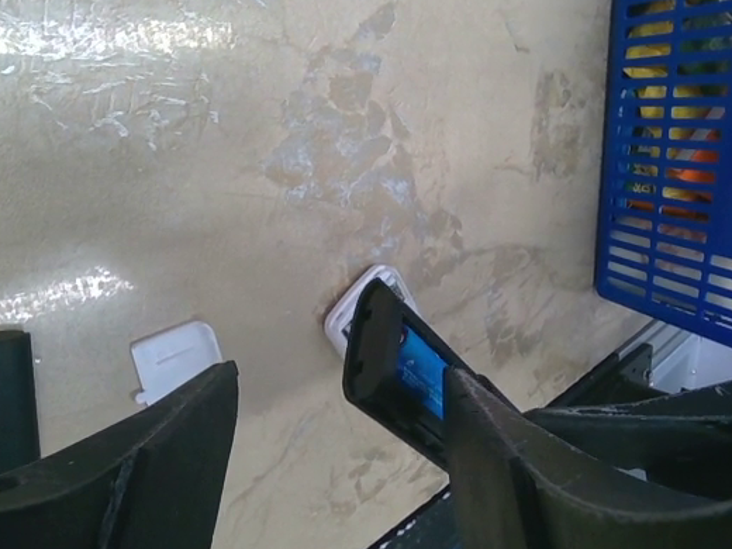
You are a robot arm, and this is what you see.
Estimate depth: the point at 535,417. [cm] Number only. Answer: 21.4
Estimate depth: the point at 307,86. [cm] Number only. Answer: 26.5
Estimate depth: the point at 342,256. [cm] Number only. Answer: 30.2
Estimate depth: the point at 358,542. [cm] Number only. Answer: 36.5
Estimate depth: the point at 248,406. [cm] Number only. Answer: 28.0
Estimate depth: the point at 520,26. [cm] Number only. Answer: 36.5
